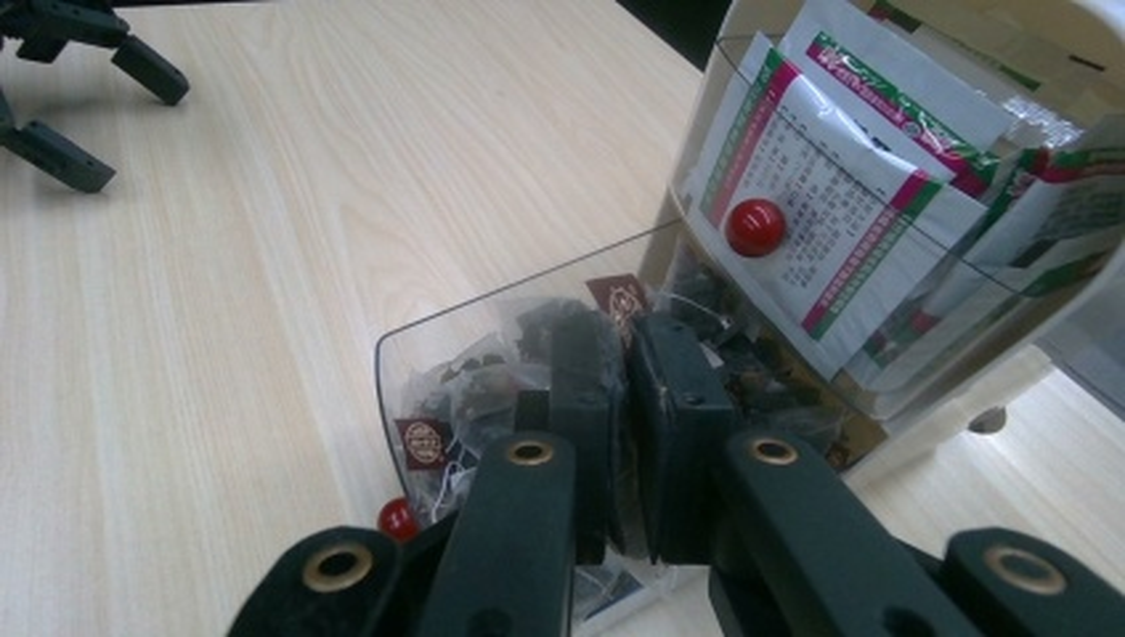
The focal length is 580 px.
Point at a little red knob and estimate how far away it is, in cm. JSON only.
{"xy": [754, 221], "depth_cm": 16.6}
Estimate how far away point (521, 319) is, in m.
0.23
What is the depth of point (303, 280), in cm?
30.5
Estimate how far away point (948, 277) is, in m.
0.14
